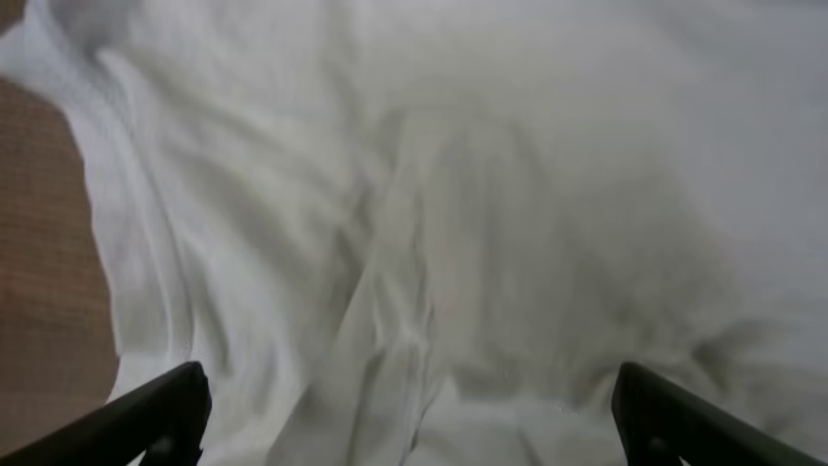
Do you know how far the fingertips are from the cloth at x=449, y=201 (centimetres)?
6.5
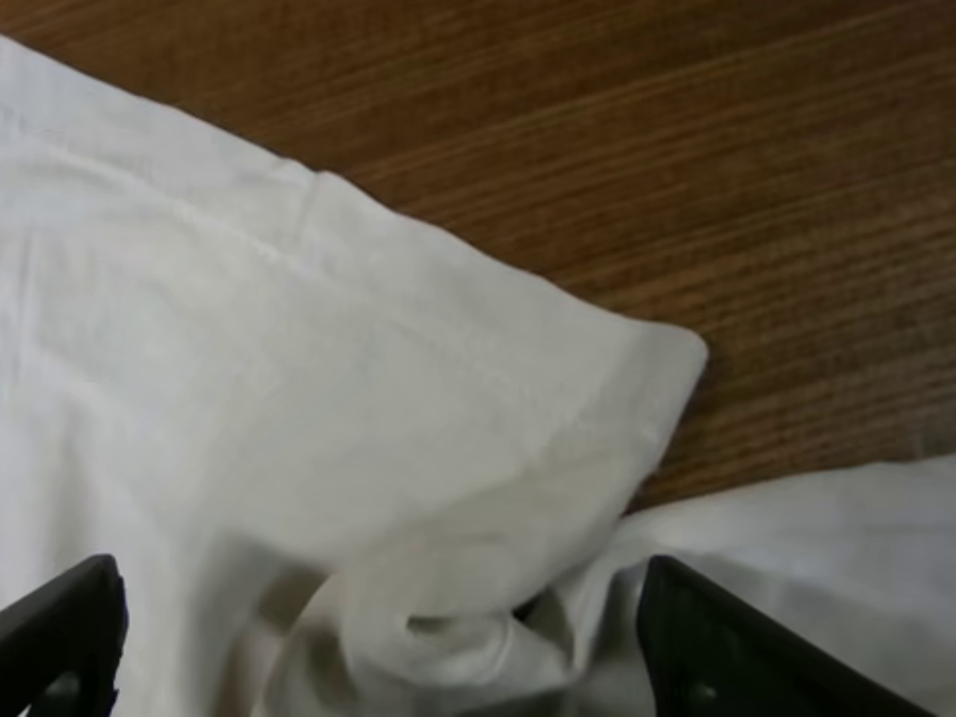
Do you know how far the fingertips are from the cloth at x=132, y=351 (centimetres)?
7.3
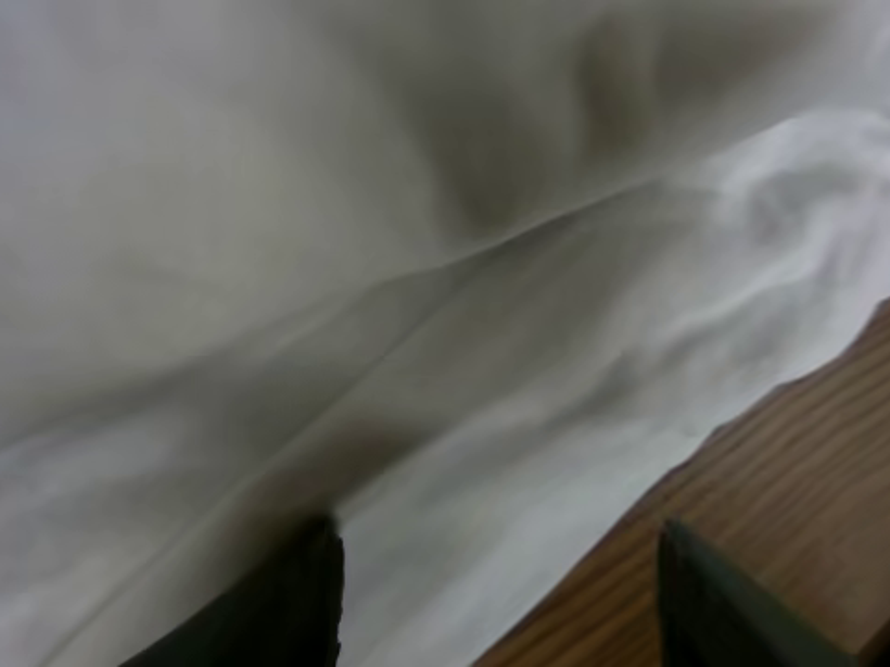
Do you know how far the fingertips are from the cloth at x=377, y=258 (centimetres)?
5.1
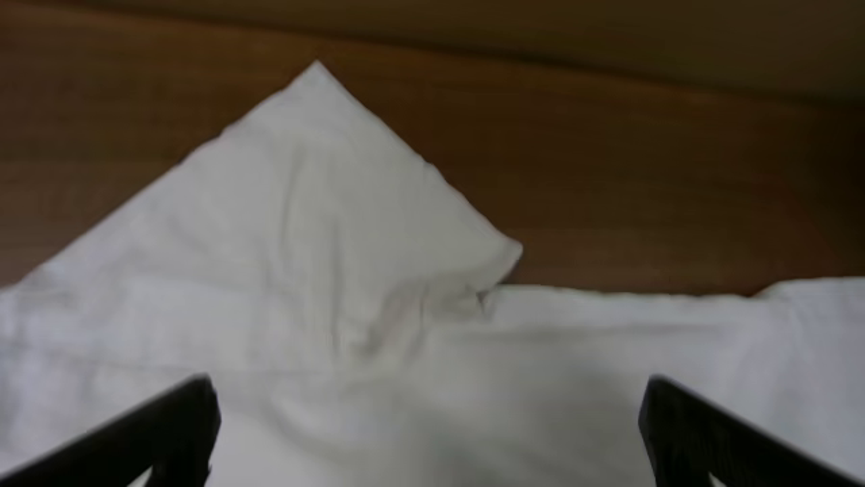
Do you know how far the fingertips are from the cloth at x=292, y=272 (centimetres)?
16.7
